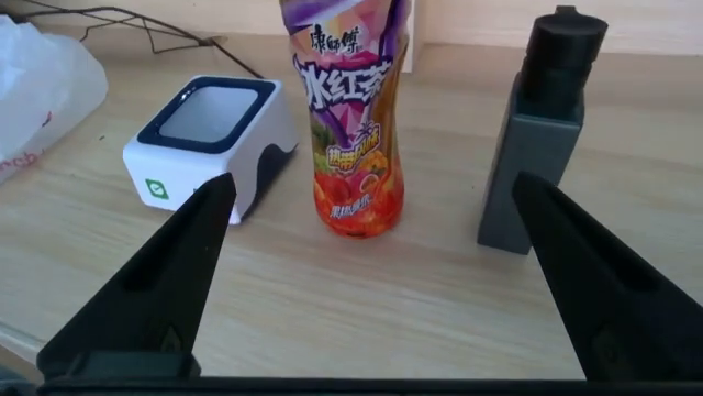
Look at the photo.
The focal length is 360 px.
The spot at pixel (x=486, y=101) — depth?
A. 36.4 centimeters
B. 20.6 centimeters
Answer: A.
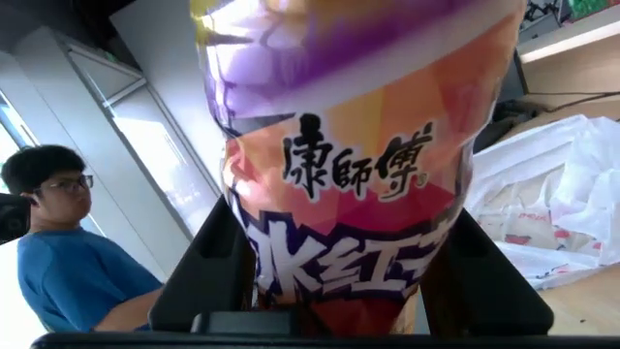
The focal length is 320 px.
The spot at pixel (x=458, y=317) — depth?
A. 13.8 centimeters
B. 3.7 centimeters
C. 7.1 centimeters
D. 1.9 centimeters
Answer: C.
